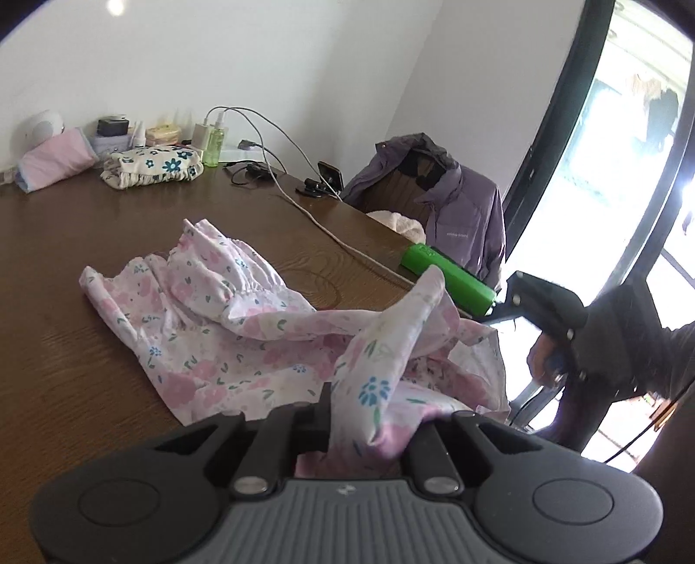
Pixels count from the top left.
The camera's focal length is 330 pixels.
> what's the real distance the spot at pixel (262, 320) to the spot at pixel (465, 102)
It's about 135.7 cm.
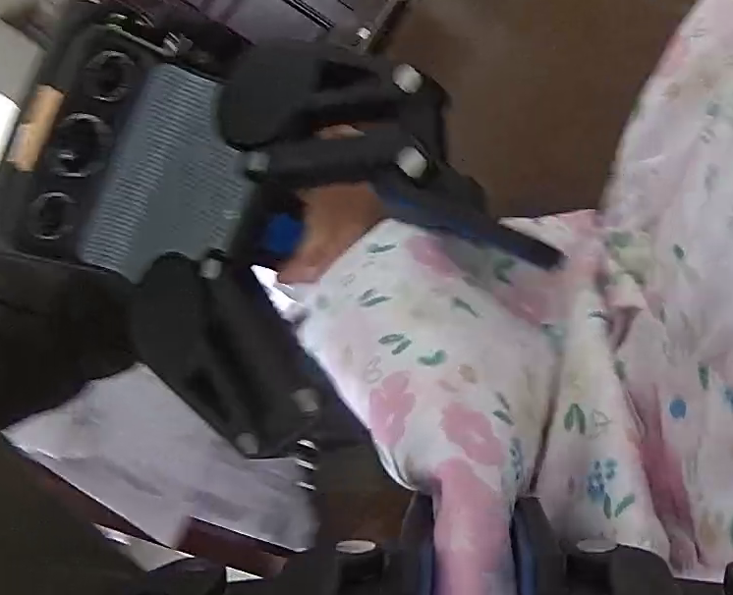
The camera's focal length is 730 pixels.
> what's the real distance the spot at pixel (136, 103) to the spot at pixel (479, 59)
It's about 24.8 cm.
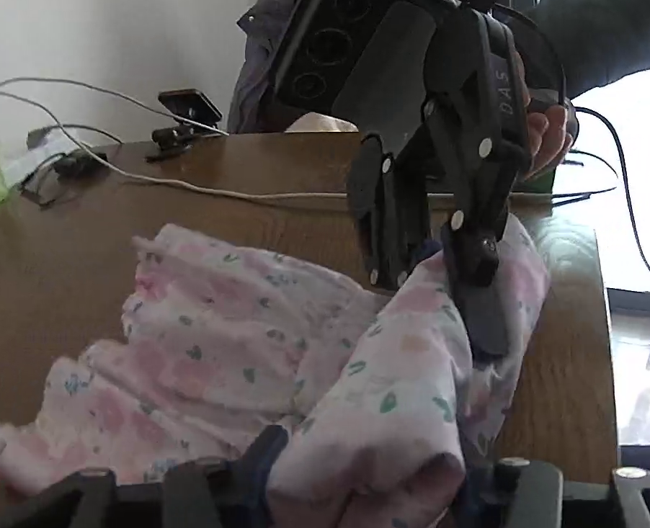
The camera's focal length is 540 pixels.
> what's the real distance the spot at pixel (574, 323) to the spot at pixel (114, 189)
It's about 47.3 cm.
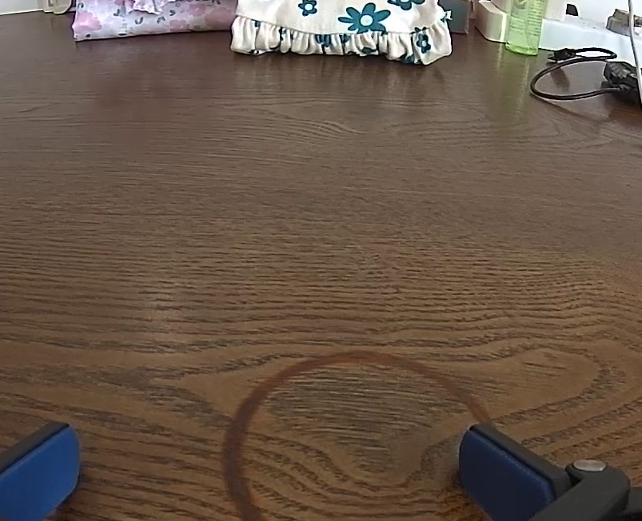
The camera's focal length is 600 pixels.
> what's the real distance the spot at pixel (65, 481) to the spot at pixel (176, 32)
It's about 47.3 cm.
